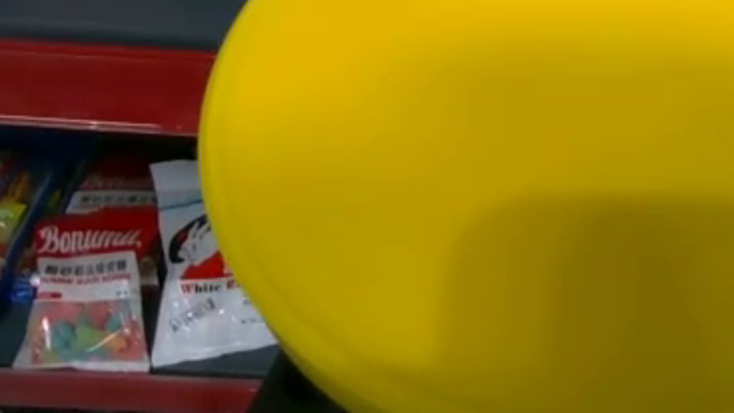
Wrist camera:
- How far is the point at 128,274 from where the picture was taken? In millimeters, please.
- I'd estimate 701 mm.
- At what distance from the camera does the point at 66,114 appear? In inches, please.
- I'd estimate 13 in.
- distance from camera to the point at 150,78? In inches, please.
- Close to 13 in.
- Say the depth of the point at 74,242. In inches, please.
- Depth: 29 in.
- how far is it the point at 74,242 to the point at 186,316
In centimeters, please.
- It comes to 14 cm.
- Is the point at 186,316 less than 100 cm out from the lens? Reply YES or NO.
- YES
